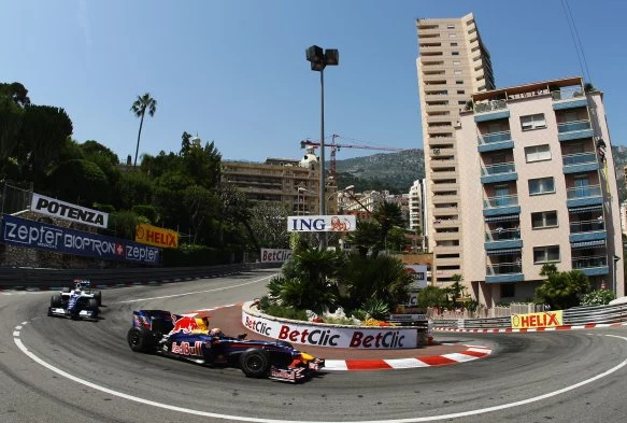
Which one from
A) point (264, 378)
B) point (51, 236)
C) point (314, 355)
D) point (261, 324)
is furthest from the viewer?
point (51, 236)

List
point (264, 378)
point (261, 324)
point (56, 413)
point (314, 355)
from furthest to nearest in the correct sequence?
1. point (261, 324)
2. point (314, 355)
3. point (264, 378)
4. point (56, 413)

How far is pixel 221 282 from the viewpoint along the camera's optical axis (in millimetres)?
45622

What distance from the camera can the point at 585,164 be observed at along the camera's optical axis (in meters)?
41.4

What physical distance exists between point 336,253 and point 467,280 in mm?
30291

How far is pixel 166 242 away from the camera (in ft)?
165

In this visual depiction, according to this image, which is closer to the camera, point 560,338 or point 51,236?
point 560,338

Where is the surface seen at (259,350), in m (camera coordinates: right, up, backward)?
(-1.15, -2.97, -10.04)

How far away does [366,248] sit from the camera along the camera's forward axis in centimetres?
2179

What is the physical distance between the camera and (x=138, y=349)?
12.0 meters

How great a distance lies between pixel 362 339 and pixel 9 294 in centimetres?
1912

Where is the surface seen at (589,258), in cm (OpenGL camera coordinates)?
(2408, -413, -4045)

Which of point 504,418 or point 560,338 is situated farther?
point 560,338

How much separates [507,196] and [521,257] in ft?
19.1

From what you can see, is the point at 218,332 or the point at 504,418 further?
the point at 218,332

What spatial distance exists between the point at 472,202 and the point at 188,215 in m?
38.8

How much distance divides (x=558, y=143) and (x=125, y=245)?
40.5m

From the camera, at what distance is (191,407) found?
23.9ft

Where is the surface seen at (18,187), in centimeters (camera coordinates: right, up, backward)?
(-2240, 179, -3579)

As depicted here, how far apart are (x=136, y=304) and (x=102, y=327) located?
28.5ft

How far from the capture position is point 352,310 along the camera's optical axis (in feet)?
61.4

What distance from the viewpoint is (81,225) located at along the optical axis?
133ft

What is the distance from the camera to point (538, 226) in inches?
1665
